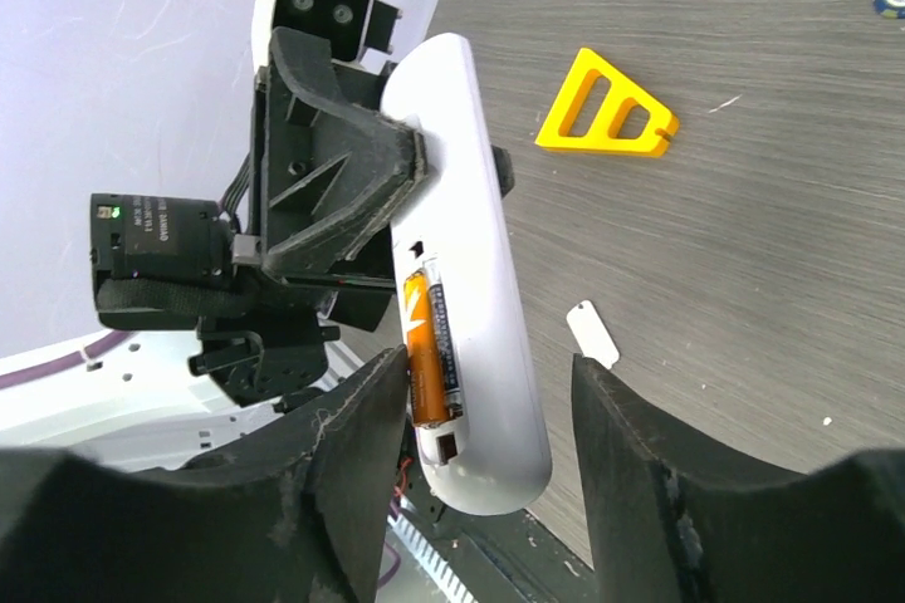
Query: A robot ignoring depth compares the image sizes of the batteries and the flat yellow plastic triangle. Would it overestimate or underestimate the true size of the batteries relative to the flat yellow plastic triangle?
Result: Overestimate
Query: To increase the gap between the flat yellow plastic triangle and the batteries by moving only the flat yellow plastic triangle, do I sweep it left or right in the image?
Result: Right
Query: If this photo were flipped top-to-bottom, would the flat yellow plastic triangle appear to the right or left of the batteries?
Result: Right
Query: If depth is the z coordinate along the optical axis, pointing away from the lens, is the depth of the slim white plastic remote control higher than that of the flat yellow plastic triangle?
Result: No
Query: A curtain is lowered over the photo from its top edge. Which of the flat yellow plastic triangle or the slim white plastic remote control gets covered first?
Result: The flat yellow plastic triangle
